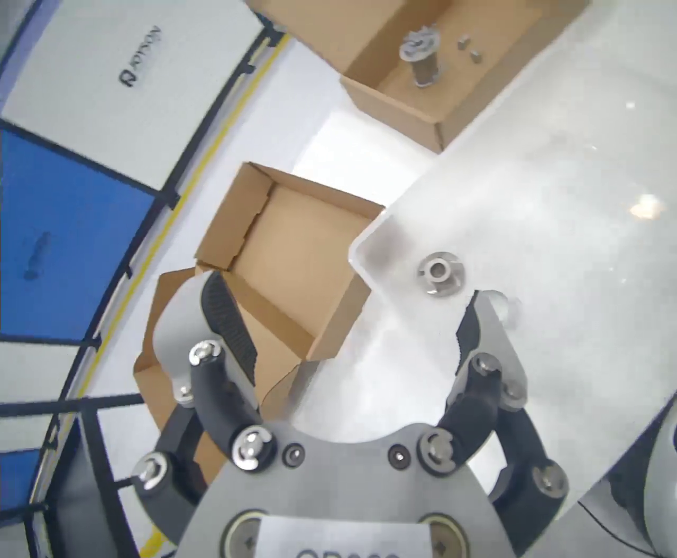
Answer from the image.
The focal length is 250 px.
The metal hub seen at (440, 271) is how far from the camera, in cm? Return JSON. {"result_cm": 30.0}
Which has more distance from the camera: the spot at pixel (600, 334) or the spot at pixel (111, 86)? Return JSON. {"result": "spot at pixel (111, 86)"}
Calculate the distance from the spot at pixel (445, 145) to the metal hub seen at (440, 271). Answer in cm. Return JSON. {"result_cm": 17.5}
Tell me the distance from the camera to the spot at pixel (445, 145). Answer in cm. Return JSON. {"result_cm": 33.1}
